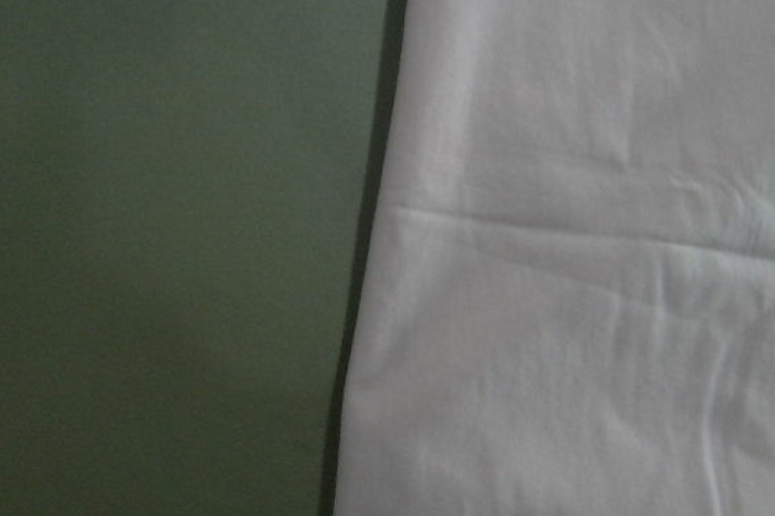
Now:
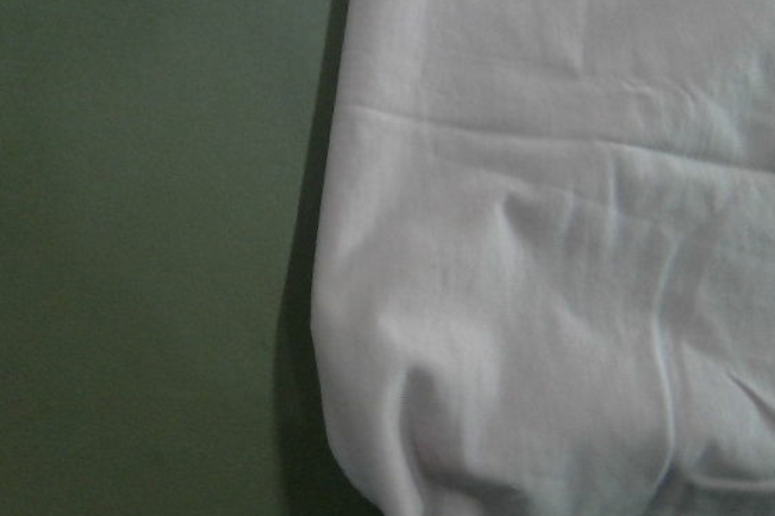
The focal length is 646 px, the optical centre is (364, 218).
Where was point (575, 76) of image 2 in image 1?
[622, 171]
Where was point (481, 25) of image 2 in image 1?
[526, 119]
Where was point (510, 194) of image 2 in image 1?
[555, 294]
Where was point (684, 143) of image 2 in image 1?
[732, 239]
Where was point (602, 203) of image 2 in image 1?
[649, 302]
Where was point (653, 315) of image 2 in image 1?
[703, 420]
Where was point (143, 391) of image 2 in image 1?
[181, 500]
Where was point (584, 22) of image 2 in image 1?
[630, 115]
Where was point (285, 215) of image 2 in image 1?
[327, 315]
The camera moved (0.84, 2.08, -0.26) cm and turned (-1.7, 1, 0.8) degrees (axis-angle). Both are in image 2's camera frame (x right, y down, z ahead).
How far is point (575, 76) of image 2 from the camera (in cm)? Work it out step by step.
Match in image 1: (622, 171)
Lens distortion: small
With the camera's turn undone = (622, 171) rotated by (1.7, -1, -0.8) degrees = (609, 149)
Disparity in y = 149 - 76 = 73 px
Pixels from centre = 149 - 218 = -69 px
Depth = (focal length * move down - pixels from centre * move ahead) / disparity = (646 * 2.08 - (-69) * (-0.26)) / 73 = (1343.68 - 17.94) / 73 = 1325.74 / 73 = 18.2 cm
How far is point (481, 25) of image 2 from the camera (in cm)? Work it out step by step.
Match in image 1: (526, 119)
Lens distortion: small
With the camera's turn undone = (526, 119) rotated by (1.7, -1, -0.8) degrees = (513, 98)
Disparity in y = 98 - 25 = 73 px
Pixels from centre = 98 - 218 = -120 px
Depth = (focal length * move down - pixels from centre * move ahead) / disparity = (646 * 2.08 - (-120) * (-0.26)) / 73 = (1343.68 - 31.2) / 73 = 1312.48 / 73 = 18.0 cm
